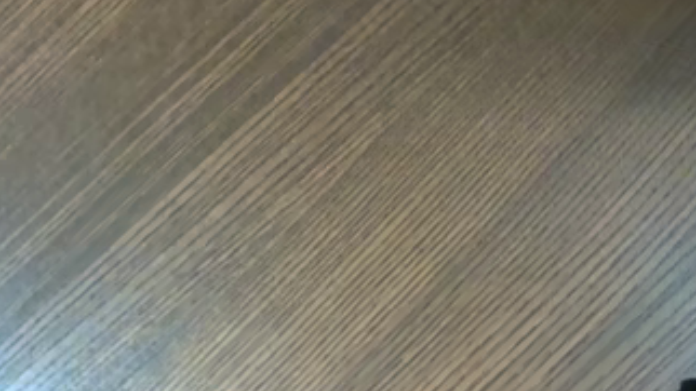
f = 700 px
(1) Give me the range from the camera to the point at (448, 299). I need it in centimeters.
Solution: 24.8 centimeters
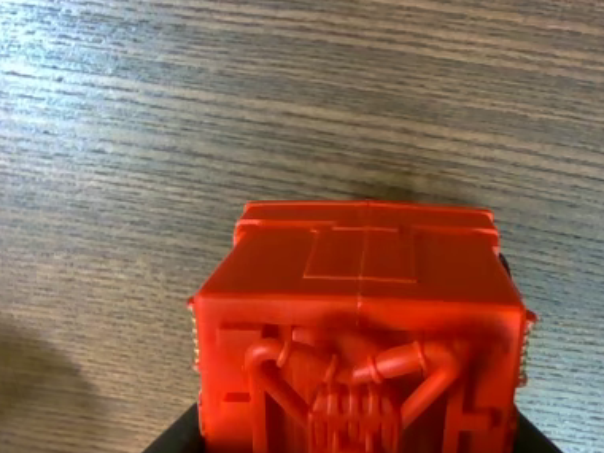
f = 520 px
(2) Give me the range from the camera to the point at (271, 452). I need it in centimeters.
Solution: 7.6 centimeters
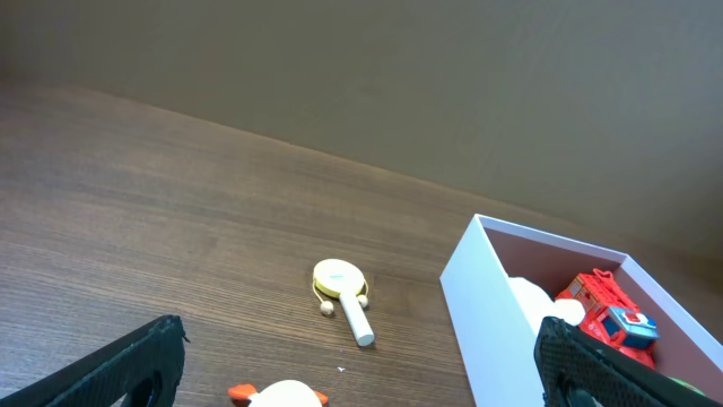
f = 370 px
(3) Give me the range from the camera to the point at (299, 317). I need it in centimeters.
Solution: 31.2 centimeters
